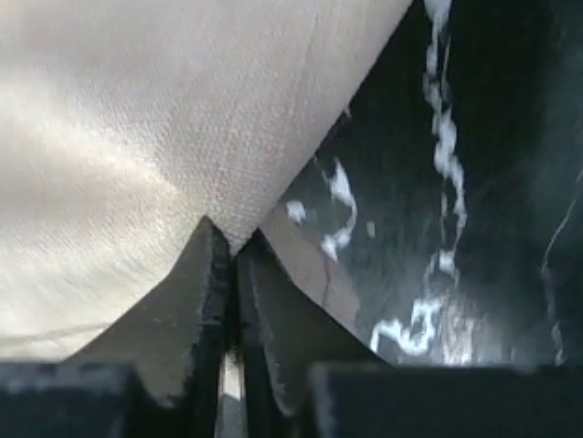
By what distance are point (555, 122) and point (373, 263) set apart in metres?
0.080

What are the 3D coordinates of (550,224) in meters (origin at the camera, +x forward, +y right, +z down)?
(0.254, 0.087, 0.001)

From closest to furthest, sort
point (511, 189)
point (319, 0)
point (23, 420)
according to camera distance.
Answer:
point (23, 420)
point (319, 0)
point (511, 189)

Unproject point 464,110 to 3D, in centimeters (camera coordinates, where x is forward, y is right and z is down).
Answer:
(25.1, 5.9, -3.7)

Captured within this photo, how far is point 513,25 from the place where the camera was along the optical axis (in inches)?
9.47

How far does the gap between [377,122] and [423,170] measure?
0.023m

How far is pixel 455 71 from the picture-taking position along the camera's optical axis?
24.8cm

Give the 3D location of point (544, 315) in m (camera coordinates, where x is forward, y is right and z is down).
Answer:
(0.262, 0.087, 0.033)

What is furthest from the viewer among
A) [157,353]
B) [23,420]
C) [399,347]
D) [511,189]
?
[399,347]

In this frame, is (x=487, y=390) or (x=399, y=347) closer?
(x=487, y=390)

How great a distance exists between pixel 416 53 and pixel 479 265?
0.254ft

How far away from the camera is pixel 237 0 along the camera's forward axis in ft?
0.737

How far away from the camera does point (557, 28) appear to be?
238 millimetres

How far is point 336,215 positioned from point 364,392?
0.237 m

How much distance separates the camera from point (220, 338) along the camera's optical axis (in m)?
0.094

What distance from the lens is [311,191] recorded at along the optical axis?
27.0 cm

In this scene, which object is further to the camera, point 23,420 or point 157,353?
point 157,353

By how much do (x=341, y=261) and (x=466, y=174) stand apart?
0.181 ft

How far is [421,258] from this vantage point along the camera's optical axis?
0.267 metres

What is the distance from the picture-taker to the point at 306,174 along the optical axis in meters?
0.269

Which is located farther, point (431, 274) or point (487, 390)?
point (431, 274)

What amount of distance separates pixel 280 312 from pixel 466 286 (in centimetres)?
18.0

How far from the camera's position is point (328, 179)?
0.268m
